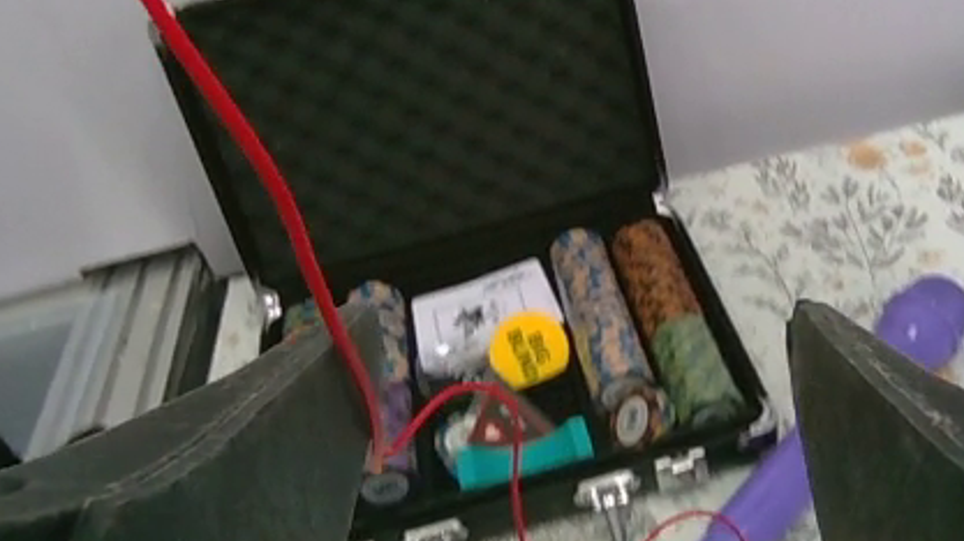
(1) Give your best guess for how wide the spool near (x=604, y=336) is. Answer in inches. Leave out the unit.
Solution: 1.5
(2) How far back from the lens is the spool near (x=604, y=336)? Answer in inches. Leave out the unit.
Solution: 21.6
